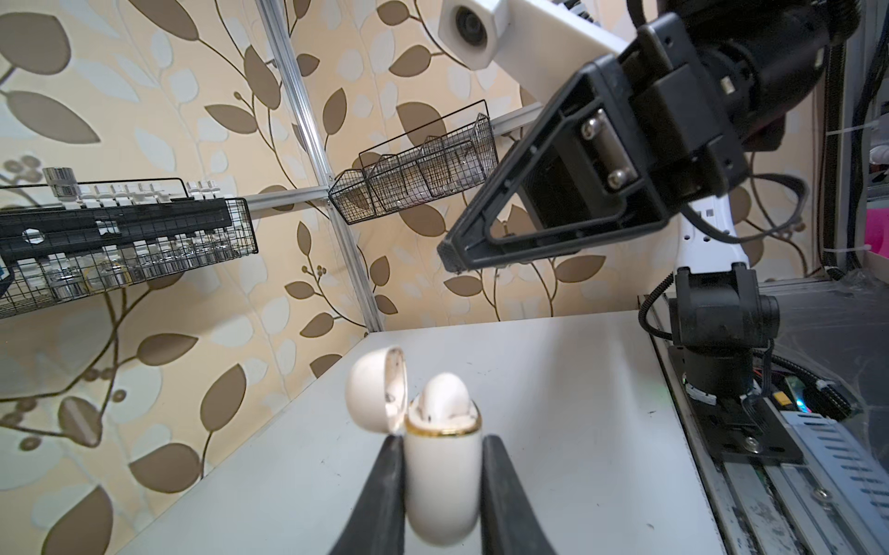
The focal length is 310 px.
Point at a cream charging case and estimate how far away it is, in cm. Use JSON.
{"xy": [440, 419], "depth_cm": 8.0}
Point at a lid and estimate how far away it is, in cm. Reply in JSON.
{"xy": [378, 374], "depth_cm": 8.8}
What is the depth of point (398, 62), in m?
0.723
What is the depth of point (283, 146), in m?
0.801
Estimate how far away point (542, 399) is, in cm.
46.7
